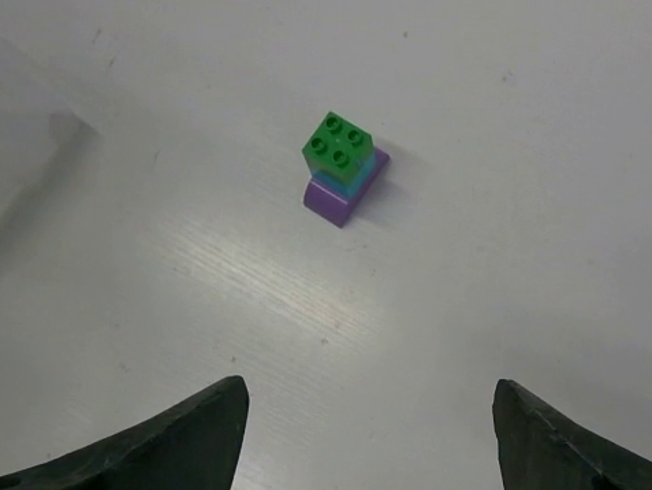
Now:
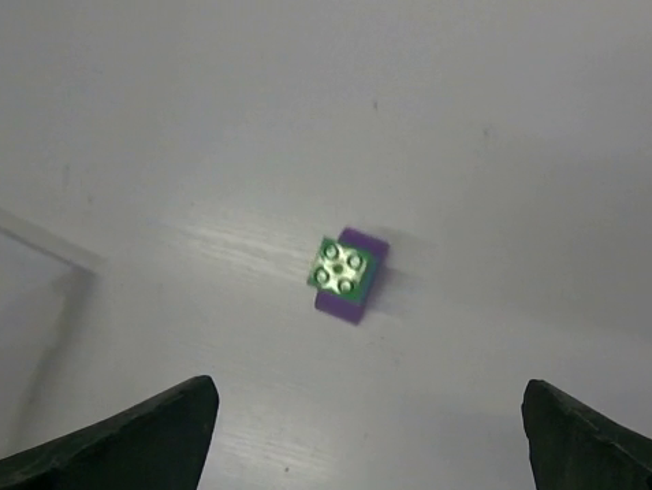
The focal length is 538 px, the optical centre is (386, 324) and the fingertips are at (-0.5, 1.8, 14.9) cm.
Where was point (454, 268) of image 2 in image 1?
[449, 193]
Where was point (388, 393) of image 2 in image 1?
[358, 302]
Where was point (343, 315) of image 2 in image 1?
[330, 216]
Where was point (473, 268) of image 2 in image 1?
[467, 197]
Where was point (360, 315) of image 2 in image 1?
[346, 218]
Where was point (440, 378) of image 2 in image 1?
[414, 297]
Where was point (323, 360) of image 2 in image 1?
[299, 256]
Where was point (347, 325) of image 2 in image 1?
[332, 226]
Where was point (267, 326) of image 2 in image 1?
[252, 211]
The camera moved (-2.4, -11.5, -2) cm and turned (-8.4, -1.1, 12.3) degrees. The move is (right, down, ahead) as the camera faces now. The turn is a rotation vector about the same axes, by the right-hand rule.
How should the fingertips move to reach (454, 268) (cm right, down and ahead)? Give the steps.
Match in image 1: (449, 193)
Lens distortion: small
With the camera's turn undone = (449, 193) rotated by (8.4, 1.1, -12.3) degrees = (423, 94)
Parallax in y = 94 − 268 = -174 px
Pixels from centre = 94 − 324 = -230 px
Depth = (focal length × move down − pixels from centre × move ahead) / parallax = (538 × (-11.5) − (-230) × (-2)) / (-174) = (-6187 − 460) / (-174) = -6647 / (-174) = 38.2 cm
Right of the camera = (x − centre x) × depth / focal length = (454 − 386) × 38.2 / 538 = 4.8 cm
Down from the camera = (y − centre y) × depth / focal length = (268 − 324) × 38.2 / 538 = -4.0 cm
Offset = (right, down, depth) − fingertips = (4.8, -4.0, 38.2) − (-0.5, 1.8, 14.9) = (5.3, -5.8, 23.3) cm
Is that point where the fingertips would close? no
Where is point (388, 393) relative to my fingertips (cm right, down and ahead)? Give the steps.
Match in image 1: (358, 302)
Lens distortion: small
With the camera's turn undone = (358, 302) rotated by (8.4, 1.1, -12.3) degrees = (355, 228)
Parallax in y = 228 − 393 = -165 px
Pixels from centre = 228 − 324 = -96 px
Depth = (focal length × move down − pixels from centre × move ahead) / parallax = (538 × (-11.5) − (-96) × (-2)) / (-165) = (-6187 − 192) / (-165) = -6379 / (-165) = 38.7 cm
Right of the camera = (x − centre x) × depth / focal length = (388 − 386) × 38.7 / 538 = 0.1 cm
Down from the camera = (y − centre y) × depth / focal length = (393 − 324) × 38.7 / 538 = 5.0 cm
Offset = (right, down, depth) − fingertips = (0.1, 5.0, 38.7) − (-0.5, 1.8, 14.9) = (0.6, 3.2, 23.8) cm
Is that point where the fingertips would close? no
